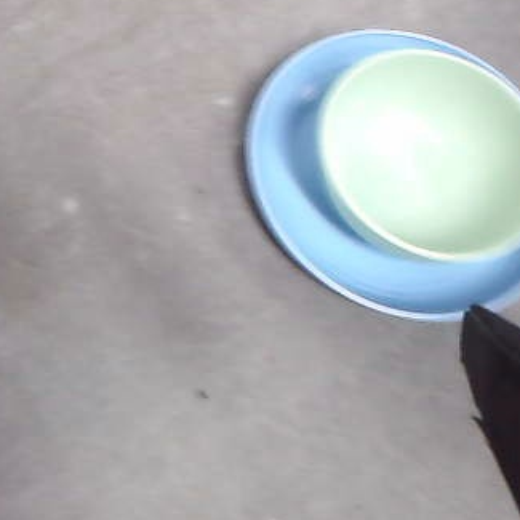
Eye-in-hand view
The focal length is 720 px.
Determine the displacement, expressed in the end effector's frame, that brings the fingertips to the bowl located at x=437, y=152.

15.9cm to the right / 9.7cm down / 35.2cm forward

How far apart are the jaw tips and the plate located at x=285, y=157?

35.0cm

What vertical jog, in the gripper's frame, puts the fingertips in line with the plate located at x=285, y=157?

9.4cm down

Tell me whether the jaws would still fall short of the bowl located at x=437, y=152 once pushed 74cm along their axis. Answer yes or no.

No

